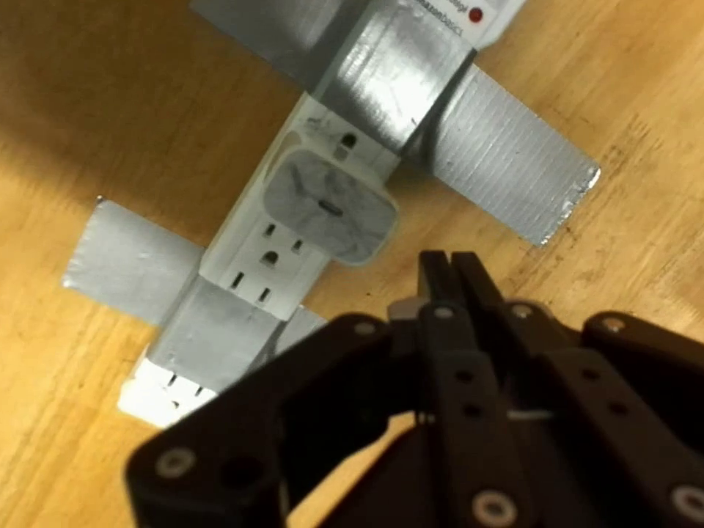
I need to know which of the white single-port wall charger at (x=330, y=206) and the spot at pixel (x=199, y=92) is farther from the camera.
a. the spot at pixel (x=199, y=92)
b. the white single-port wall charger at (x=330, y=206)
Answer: a
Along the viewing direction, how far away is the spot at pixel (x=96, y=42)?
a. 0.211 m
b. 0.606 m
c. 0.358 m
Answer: a
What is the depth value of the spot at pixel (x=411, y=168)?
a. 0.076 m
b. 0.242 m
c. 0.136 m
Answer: b
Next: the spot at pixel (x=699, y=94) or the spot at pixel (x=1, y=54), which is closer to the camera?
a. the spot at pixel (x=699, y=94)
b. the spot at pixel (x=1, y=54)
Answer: b
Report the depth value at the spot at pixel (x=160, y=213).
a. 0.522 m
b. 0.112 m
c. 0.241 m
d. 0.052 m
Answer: c
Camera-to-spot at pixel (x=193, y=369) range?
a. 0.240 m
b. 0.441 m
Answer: a
